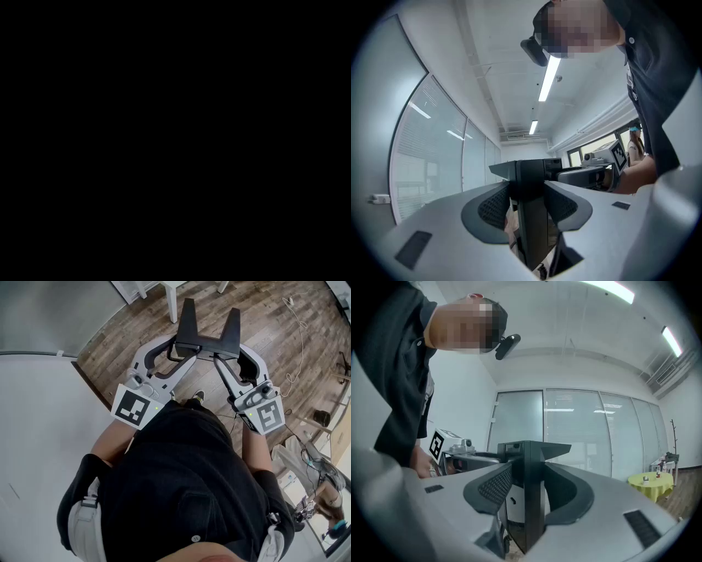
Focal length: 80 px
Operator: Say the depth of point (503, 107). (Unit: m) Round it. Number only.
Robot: 3.0
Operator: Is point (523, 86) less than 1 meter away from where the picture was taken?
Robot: no
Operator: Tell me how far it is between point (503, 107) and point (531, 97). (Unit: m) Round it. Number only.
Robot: 1.1
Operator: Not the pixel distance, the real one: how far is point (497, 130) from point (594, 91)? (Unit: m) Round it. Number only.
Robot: 4.2
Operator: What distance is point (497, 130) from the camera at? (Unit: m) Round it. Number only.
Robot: 4.0
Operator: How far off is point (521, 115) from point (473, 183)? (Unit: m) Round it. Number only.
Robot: 3.0
